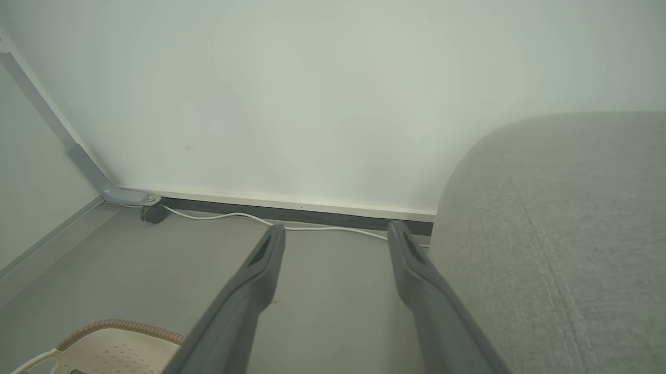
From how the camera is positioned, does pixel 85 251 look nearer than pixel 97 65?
No

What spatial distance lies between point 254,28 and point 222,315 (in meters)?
0.484

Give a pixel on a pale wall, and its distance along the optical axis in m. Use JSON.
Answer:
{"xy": [311, 104], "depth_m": 0.478}

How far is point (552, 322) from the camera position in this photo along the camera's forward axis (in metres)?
0.120

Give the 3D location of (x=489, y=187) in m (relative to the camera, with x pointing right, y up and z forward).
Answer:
(0.140, 0.018, 0.224)

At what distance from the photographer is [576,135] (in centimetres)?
21.1

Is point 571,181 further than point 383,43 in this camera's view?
No

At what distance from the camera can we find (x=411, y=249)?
0.092 metres

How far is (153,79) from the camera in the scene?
1.723 ft

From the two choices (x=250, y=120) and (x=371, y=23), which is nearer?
(x=371, y=23)

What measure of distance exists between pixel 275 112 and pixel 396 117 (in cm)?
23.4

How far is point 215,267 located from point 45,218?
0.507 m

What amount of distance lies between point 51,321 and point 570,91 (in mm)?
1079

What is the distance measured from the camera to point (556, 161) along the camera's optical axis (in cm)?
19.3

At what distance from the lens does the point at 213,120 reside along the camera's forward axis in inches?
22.09

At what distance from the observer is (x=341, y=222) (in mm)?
658

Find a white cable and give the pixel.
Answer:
(229,214)

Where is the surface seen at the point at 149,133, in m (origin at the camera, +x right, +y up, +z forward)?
(-0.461, 0.185, 0.636)

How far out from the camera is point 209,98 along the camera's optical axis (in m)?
0.525
